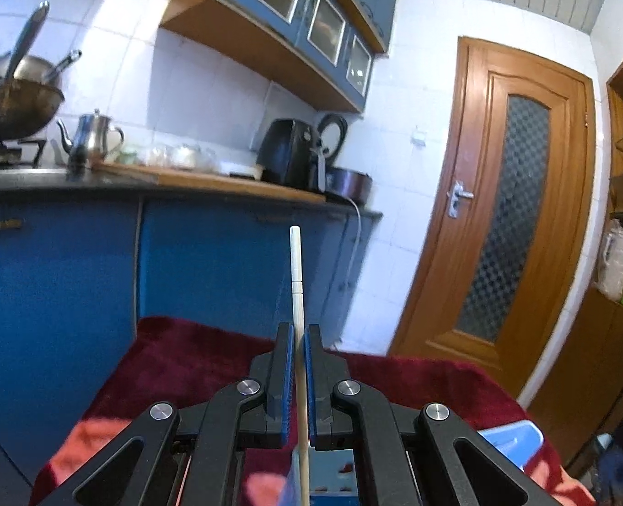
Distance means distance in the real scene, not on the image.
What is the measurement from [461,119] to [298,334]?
1.499 metres

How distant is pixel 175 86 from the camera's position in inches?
31.19

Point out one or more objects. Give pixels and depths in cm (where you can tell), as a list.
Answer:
- shelf (581, 360)
- red cloth (198, 356): 31.8 cm
- pale chopstick (296, 274)

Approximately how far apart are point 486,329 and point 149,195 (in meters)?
1.518

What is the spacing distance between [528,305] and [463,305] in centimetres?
36.6

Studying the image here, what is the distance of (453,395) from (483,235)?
1097mm

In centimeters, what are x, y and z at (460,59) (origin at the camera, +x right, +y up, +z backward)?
(82.5, 106.2, -111.5)

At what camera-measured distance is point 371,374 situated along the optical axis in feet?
1.231

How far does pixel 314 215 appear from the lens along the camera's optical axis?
893mm

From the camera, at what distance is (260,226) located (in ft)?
2.221

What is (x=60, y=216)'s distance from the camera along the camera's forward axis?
268 millimetres

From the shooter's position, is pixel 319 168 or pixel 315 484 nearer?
pixel 315 484

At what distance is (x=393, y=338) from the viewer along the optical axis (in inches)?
57.71

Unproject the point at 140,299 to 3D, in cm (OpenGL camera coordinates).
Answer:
(-30.3, -8.2, -43.2)

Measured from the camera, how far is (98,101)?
576mm

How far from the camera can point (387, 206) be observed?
4.737ft

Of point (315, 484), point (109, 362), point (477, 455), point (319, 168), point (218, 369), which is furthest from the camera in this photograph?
point (319, 168)

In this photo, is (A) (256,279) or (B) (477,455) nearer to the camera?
(B) (477,455)
